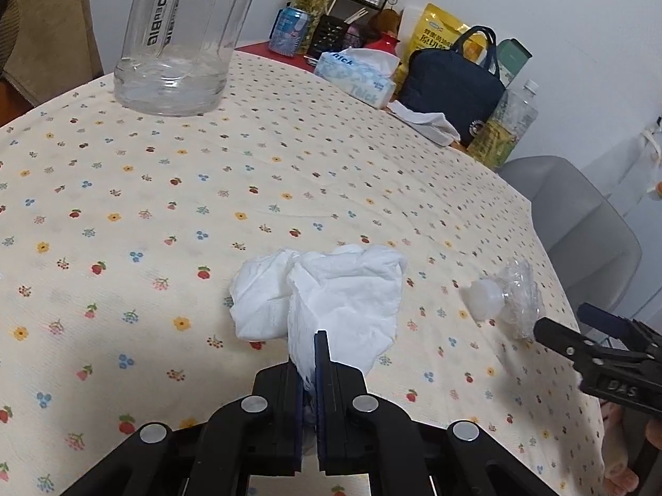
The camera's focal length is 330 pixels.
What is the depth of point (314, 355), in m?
0.107
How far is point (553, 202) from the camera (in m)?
0.648
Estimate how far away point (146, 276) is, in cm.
14.9
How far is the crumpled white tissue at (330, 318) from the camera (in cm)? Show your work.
Actual span ~ 7.2 cm
Opposite edges: (234, 326), (398, 314)
Span in pixels = sqrt((398 - 234)**2 + (326 - 314)**2) = 164 px
Distance from the camera = focal length * actual span / span in pixels = 330 * 7.2 / 164 = 14.5 cm
